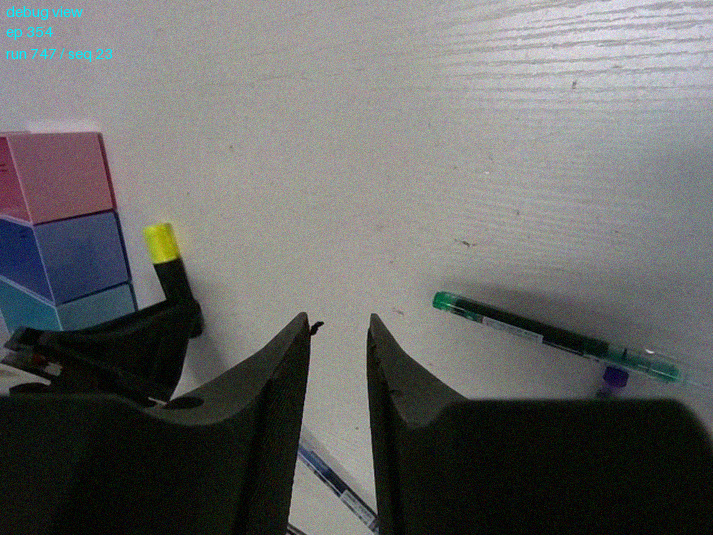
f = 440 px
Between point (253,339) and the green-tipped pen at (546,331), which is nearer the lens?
green-tipped pen at (546,331)
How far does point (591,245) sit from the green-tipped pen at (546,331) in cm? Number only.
4.5
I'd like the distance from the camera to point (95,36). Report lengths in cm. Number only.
35.9
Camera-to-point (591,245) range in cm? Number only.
19.0
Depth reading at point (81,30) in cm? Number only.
36.9
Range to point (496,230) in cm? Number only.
21.2
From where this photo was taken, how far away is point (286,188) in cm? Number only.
28.4
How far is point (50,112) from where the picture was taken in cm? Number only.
44.5
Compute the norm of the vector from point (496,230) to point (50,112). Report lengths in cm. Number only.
47.2
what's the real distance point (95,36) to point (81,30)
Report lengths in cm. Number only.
2.2
